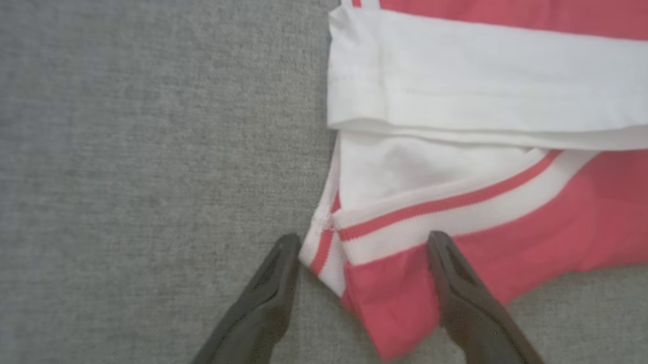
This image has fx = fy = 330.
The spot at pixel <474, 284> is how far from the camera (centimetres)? 7.8
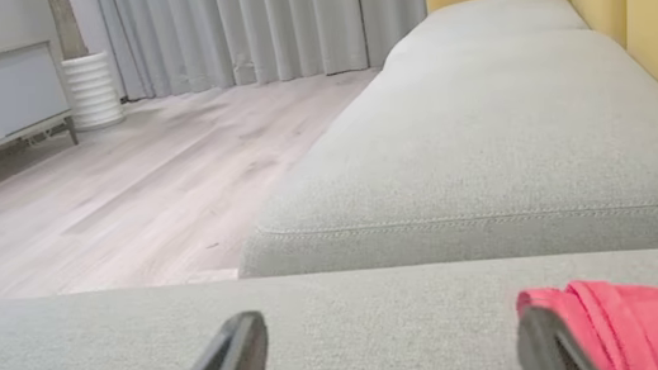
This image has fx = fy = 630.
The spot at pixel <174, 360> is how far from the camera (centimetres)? 37.6
